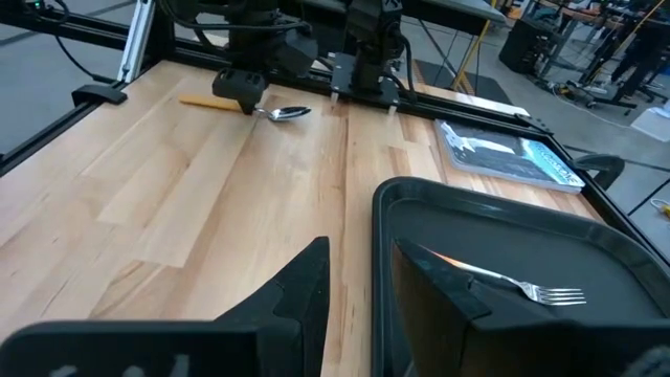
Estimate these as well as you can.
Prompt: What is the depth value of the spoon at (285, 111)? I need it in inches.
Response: 20.3

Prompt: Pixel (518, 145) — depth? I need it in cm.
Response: 61.2

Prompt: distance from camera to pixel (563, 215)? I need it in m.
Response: 0.436

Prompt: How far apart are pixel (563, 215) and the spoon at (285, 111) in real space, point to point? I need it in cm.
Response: 40.9

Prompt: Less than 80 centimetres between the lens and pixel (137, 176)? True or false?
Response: true

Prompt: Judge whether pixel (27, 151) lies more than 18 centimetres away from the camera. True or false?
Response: true

